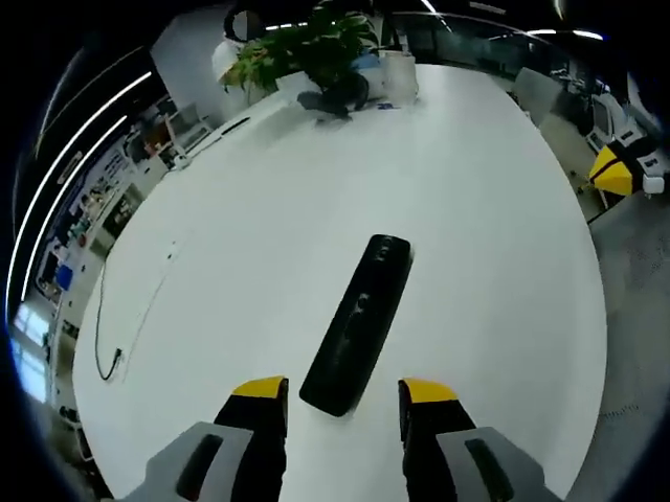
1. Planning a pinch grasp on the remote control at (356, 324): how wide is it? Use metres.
about 0.044 m
